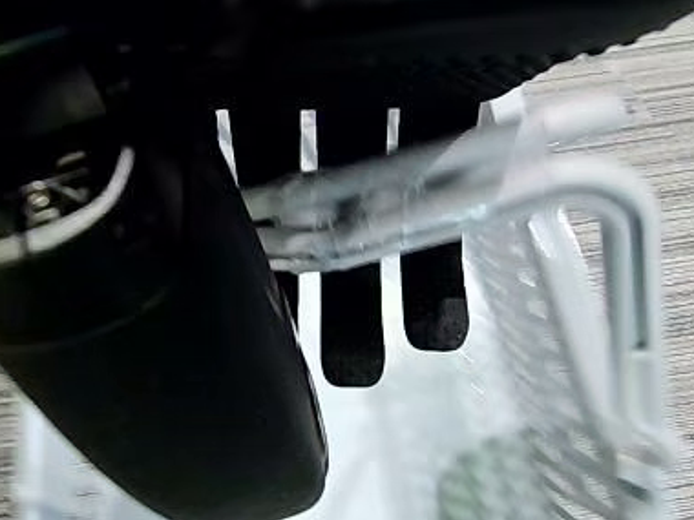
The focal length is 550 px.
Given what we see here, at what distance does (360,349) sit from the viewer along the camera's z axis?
0.120 metres

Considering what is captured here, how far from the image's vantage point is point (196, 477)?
0.076 m

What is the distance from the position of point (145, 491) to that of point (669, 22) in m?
0.088

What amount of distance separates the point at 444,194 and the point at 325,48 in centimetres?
4.9

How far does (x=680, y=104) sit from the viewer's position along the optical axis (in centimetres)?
93.0

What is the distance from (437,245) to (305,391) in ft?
0.123

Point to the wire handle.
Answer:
(455, 194)

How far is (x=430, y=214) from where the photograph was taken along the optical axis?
9.9 cm

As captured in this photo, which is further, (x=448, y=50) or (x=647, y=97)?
(x=647, y=97)

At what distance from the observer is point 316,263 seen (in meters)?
0.099

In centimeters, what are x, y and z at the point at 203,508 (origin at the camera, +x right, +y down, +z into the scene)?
(-2.2, 3.8, 8.1)

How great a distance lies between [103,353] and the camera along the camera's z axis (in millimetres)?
57

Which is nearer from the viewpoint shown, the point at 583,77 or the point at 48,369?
the point at 48,369

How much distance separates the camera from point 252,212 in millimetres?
94

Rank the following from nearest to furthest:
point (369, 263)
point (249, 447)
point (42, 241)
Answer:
point (42, 241) → point (249, 447) → point (369, 263)

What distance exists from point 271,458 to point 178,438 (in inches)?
0.64

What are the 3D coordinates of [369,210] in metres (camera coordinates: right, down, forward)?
(0.004, -0.009, 0.097)

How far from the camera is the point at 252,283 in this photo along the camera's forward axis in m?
0.067
